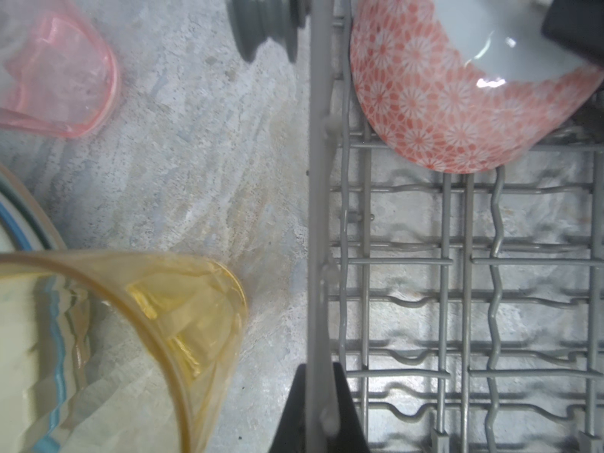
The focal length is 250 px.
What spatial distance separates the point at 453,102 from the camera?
91 mm

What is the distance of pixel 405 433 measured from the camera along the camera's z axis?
14.4cm

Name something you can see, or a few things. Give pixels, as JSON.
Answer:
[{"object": "dish rack", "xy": [317, 220]}]

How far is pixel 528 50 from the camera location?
7.6cm

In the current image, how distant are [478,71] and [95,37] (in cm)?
19.7

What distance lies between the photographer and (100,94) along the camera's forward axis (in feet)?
0.51

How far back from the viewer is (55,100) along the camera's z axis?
156 mm

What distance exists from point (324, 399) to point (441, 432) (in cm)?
12.6

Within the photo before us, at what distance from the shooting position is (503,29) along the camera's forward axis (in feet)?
0.25

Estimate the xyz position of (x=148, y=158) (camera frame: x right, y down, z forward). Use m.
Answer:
(-0.088, -0.036, 0.153)

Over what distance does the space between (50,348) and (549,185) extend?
0.864ft

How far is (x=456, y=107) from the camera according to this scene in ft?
0.30

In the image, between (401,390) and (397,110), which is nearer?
(397,110)

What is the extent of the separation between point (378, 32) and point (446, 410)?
184 mm

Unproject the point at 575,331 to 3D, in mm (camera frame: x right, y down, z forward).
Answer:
(158, 56, 135)

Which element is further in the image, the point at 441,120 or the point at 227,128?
the point at 227,128

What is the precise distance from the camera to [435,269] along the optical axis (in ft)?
0.46

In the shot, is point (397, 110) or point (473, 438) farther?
point (473, 438)
